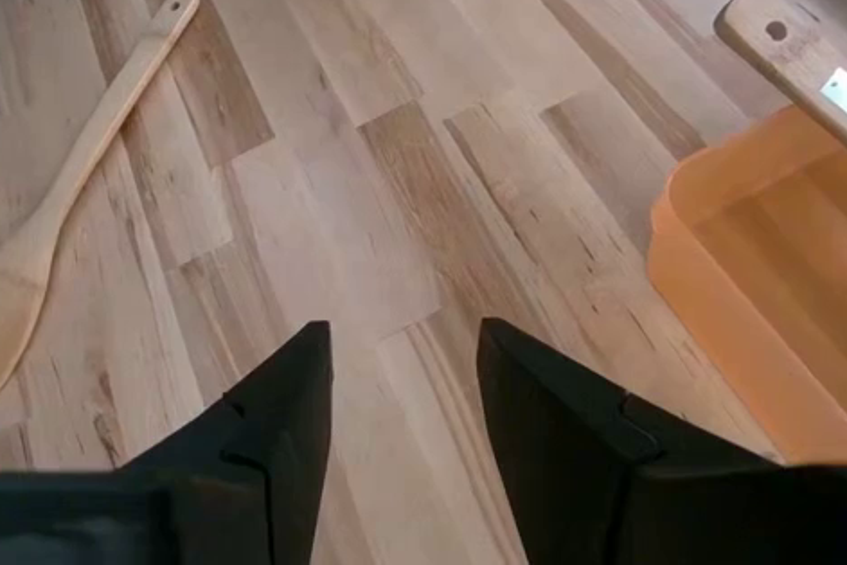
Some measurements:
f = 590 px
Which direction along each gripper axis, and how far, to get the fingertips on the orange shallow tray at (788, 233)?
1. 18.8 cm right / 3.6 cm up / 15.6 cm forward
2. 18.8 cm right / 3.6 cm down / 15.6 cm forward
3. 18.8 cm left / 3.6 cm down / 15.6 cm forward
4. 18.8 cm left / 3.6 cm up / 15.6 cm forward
2.
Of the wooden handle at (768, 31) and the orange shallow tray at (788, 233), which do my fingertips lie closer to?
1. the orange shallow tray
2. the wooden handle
2.
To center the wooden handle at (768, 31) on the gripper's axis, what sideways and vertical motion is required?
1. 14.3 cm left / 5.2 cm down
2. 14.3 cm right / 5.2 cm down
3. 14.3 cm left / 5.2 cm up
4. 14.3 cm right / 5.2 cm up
4.
